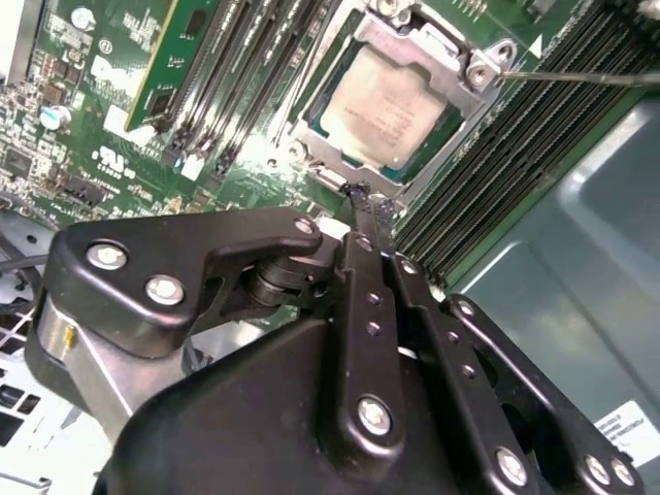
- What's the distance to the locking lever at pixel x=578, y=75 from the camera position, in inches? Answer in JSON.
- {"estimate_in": 5.0}
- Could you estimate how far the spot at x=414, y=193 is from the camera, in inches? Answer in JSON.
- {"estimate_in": 7.7}
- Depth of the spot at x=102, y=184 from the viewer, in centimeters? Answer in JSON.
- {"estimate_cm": 19.9}
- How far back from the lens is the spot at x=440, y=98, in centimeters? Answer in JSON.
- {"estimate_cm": 16.9}
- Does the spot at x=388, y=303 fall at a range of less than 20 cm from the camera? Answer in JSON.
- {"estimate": true}
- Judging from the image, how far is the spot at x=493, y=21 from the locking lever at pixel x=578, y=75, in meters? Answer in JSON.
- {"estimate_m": 0.049}
